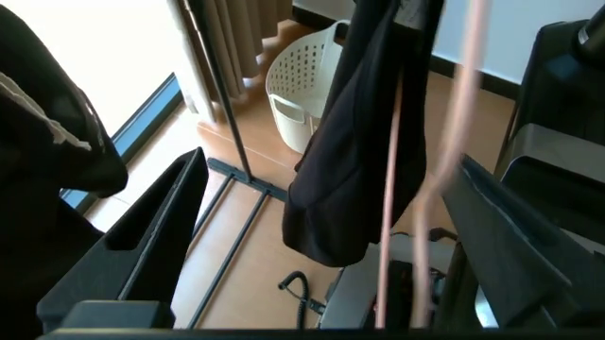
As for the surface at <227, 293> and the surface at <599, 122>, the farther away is the surface at <227, 293>.
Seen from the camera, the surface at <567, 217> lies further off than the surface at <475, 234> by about 8 inches.
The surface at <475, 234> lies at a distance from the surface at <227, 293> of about 41 inches.
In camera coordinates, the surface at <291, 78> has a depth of 48 inches.
